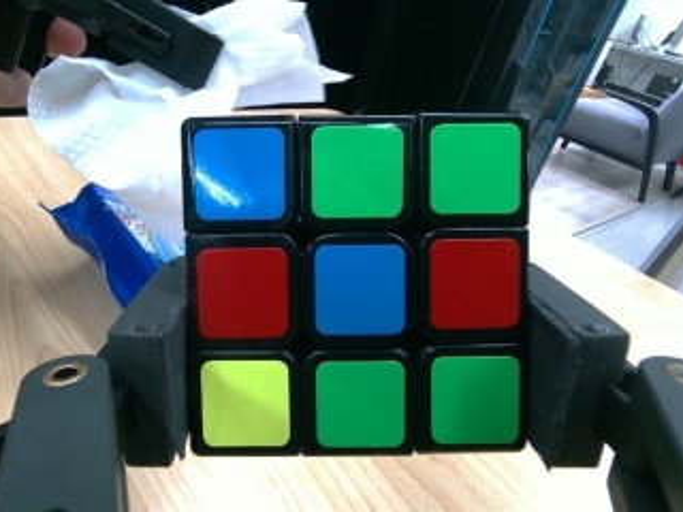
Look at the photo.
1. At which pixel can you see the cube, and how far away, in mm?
(357, 282), 79 millimetres
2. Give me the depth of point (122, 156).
173 millimetres from the camera.
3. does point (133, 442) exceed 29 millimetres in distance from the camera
yep
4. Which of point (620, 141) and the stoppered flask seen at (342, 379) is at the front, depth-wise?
There isn't a stoppered flask in this view.
